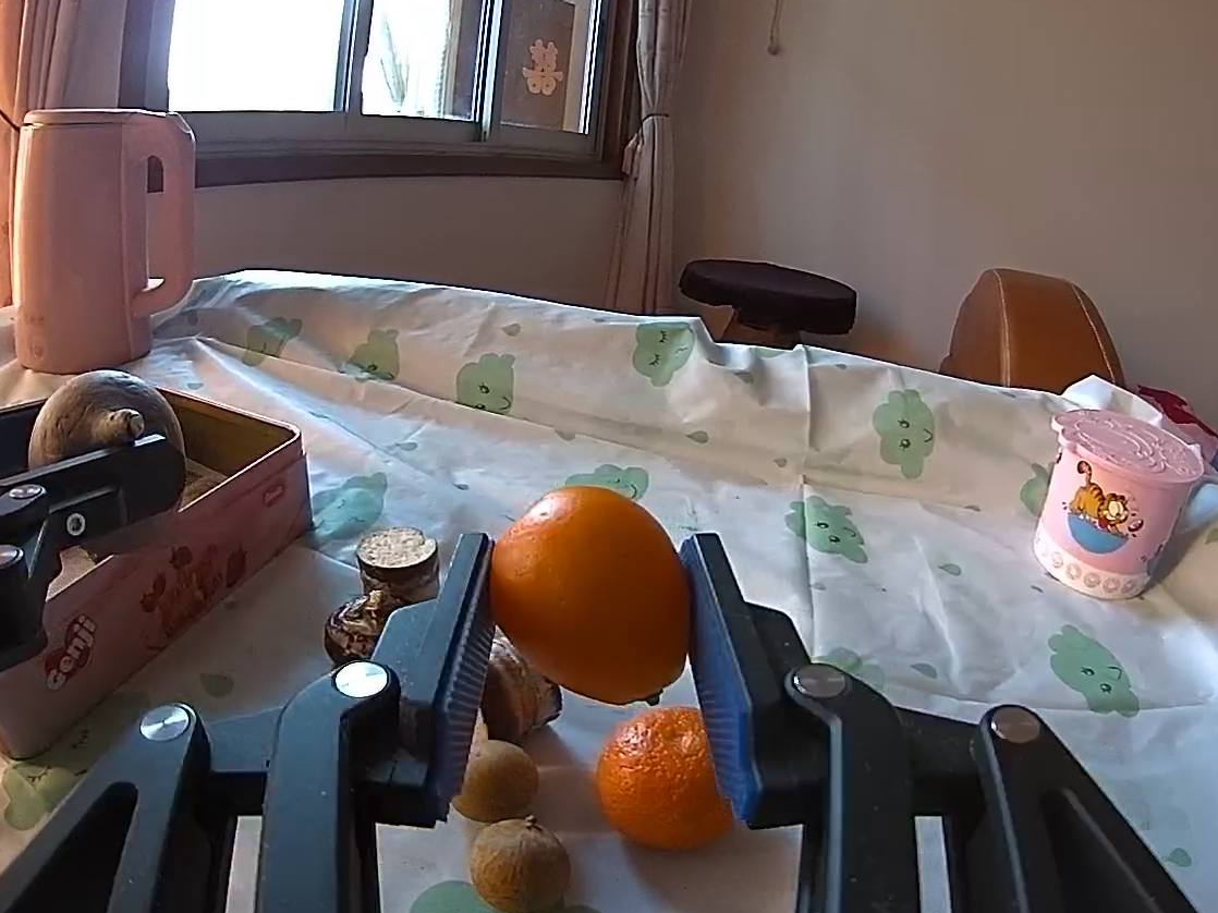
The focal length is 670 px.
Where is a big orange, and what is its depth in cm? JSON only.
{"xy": [589, 591], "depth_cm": 10.1}
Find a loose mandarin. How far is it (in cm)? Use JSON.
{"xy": [664, 777], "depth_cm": 15.5}
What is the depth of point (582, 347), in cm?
46.7
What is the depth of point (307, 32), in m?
1.337
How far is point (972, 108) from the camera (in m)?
1.943
